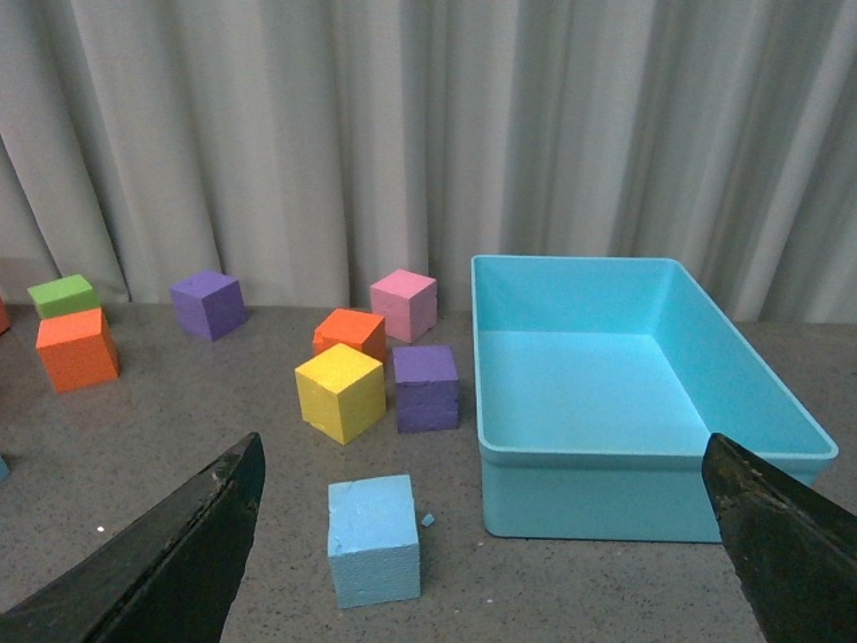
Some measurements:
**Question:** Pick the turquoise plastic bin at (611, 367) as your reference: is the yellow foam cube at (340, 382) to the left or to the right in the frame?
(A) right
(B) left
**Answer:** (B) left

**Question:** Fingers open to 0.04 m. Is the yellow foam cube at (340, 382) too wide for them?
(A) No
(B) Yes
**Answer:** (B) Yes

